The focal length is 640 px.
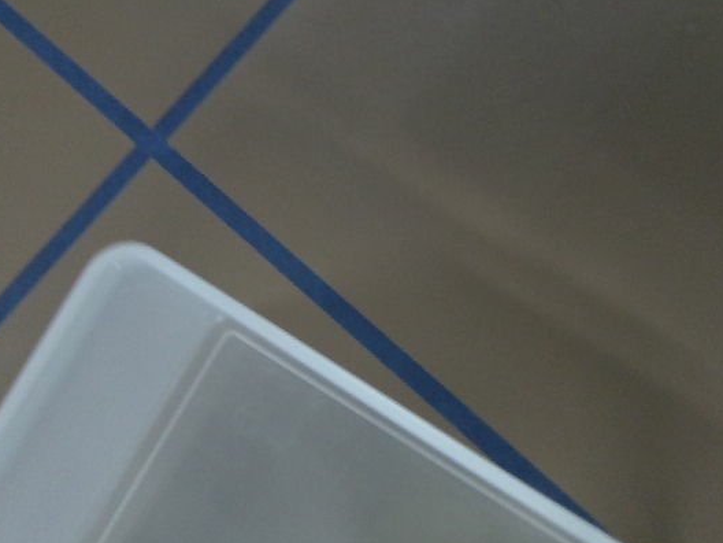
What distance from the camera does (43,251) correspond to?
0.29 metres

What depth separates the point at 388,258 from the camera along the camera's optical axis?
28.3cm

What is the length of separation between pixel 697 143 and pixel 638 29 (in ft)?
0.20

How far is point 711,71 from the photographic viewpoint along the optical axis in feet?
0.94

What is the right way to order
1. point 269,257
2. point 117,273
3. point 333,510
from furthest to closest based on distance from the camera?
1. point 269,257
2. point 333,510
3. point 117,273

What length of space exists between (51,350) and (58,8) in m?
0.21

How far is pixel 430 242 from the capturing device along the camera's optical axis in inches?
11.13

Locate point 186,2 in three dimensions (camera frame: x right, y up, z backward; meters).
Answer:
(-0.085, 0.131, -0.310)

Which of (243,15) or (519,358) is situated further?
(243,15)

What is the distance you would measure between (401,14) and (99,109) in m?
0.15

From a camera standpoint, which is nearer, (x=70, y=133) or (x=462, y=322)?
(x=462, y=322)

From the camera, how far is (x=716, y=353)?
10.46 inches

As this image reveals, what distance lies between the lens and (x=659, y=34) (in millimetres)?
290

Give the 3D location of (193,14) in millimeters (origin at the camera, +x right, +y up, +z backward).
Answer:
(-81, 125, -308)

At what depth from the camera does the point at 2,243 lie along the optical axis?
0.975 feet

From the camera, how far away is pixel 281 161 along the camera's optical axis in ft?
0.96

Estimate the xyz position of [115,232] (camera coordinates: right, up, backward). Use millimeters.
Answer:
(-112, 18, -294)

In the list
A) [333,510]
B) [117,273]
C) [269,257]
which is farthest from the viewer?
[269,257]

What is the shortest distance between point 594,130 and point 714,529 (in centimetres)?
17.4

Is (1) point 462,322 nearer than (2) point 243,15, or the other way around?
(1) point 462,322

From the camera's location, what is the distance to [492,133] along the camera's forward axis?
28.8 centimetres

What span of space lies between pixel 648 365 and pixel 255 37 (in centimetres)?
23.2

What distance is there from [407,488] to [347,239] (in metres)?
0.11
